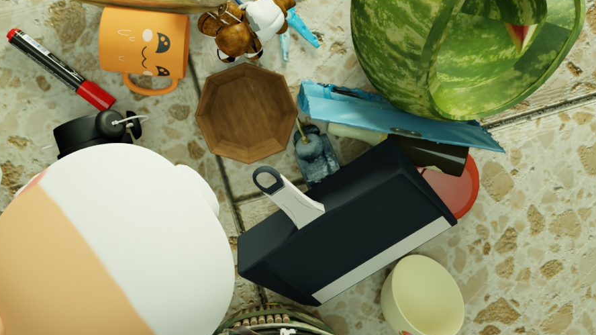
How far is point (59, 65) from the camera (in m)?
0.756
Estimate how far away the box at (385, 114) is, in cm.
75.2
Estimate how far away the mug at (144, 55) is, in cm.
75.7
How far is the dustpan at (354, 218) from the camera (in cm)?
73.6
